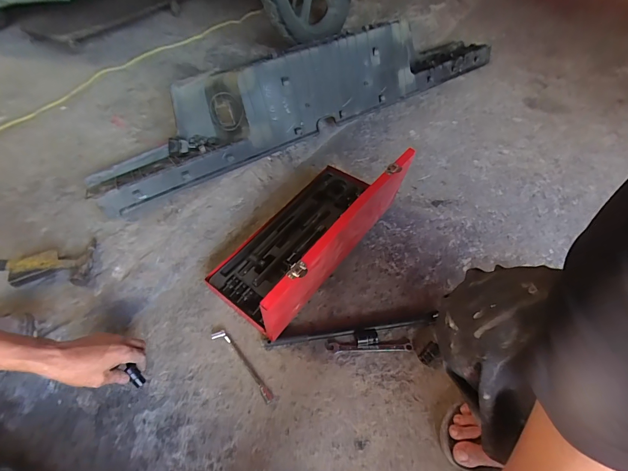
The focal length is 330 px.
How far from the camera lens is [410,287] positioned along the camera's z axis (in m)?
0.697

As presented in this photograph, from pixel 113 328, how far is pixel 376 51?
1057 millimetres

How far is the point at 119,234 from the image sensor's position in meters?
0.742

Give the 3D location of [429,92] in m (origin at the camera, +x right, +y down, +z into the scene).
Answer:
(0.410, -0.509, 1.161)

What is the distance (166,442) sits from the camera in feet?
1.783

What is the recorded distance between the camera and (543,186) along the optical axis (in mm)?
853

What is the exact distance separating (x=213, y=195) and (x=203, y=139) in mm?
189

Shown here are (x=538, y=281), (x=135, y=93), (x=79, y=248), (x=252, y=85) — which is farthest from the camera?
(x=135, y=93)

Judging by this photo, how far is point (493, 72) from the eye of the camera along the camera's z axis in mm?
1294

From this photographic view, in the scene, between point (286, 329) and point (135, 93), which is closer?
point (286, 329)

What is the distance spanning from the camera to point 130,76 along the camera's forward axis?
43.37 inches

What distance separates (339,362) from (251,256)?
0.942 feet

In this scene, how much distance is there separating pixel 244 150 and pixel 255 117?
8.8cm

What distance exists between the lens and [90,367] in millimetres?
487

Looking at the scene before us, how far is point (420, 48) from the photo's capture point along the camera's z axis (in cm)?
136.3

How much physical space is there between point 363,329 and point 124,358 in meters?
0.412

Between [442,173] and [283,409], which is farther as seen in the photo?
[442,173]

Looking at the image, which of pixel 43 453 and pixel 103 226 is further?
pixel 103 226

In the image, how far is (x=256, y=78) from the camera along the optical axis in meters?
0.794

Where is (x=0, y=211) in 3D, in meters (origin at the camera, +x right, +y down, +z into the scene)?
(-0.787, -0.061, 0.819)

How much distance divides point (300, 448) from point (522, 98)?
1.291 m

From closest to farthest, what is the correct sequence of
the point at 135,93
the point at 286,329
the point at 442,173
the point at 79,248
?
the point at 286,329 → the point at 79,248 → the point at 442,173 → the point at 135,93

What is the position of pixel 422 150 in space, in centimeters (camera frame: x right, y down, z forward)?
(33.1, -26.0, 99.3)
